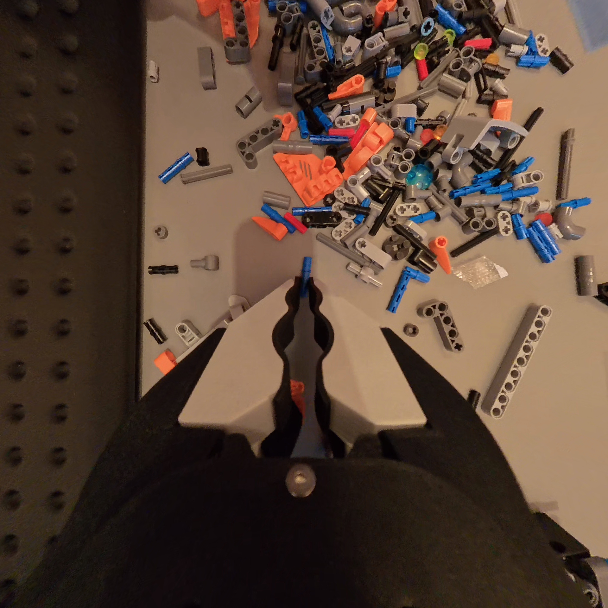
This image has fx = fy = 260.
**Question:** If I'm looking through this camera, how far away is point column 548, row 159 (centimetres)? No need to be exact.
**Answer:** Around 16 cm.

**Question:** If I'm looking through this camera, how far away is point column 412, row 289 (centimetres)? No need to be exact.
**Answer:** Around 16 cm.

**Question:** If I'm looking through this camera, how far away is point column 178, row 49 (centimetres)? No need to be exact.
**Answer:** Around 16 cm.

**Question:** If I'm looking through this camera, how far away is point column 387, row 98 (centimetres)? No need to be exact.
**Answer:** Around 16 cm.

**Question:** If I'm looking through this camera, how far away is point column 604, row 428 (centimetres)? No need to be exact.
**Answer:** Around 15 cm.

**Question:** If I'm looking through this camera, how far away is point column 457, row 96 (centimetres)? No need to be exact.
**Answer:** Around 16 cm.

